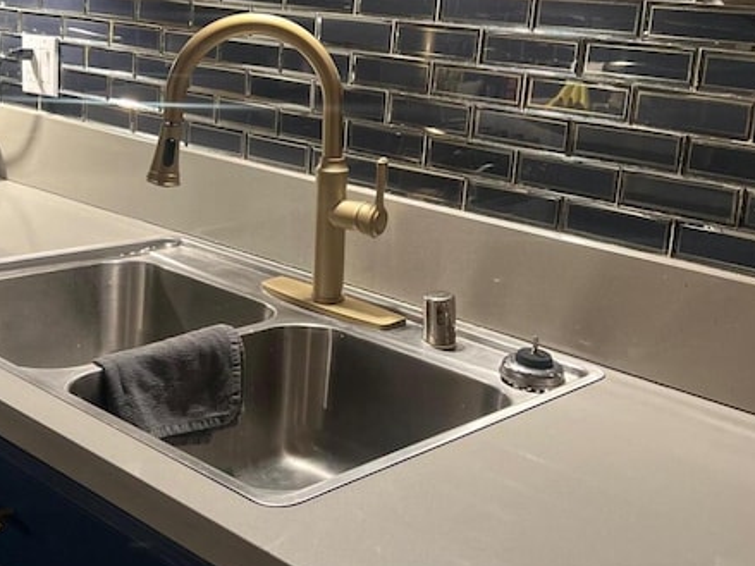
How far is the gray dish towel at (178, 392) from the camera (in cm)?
142.6
